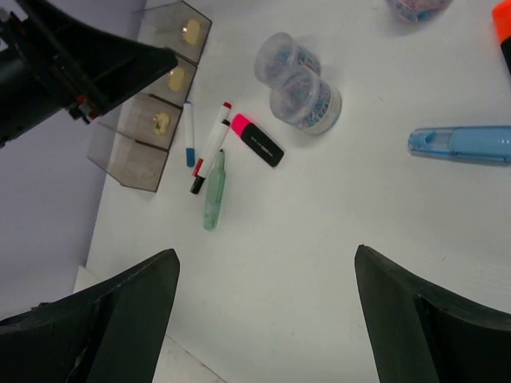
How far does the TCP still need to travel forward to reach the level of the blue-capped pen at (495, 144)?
11.6 cm or so.
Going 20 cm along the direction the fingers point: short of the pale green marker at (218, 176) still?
Yes
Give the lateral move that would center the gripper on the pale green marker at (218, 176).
7.8 cm left.
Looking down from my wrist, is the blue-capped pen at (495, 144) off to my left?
No
